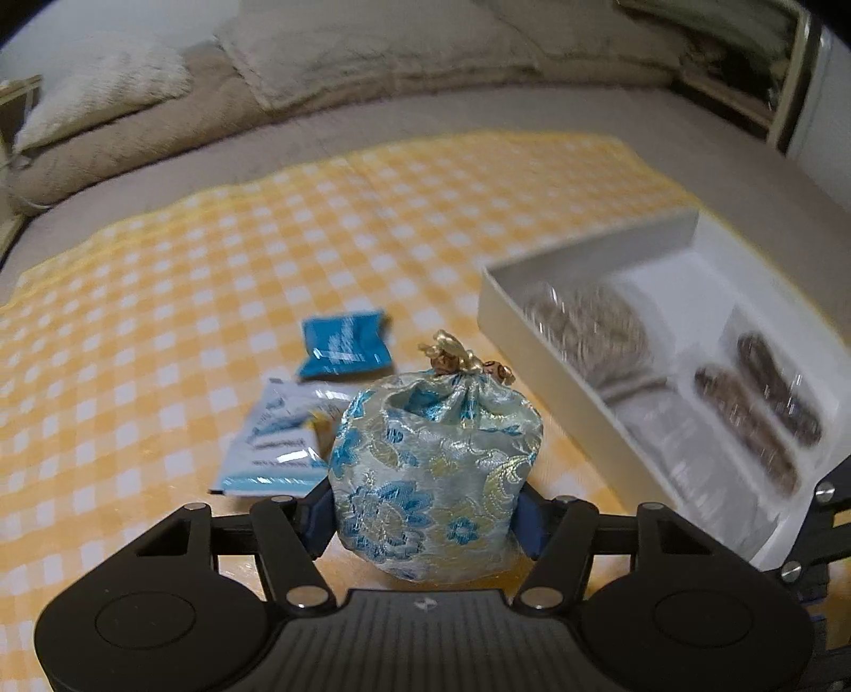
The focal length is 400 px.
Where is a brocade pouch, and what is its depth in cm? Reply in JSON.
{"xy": [436, 458], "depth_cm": 10.7}
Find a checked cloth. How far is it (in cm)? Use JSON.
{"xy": [160, 298], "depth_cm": 29.3}
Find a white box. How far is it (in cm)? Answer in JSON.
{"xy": [532, 325], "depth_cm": 21.9}
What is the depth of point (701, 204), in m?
0.454
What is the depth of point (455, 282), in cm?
31.4
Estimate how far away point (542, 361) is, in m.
0.222
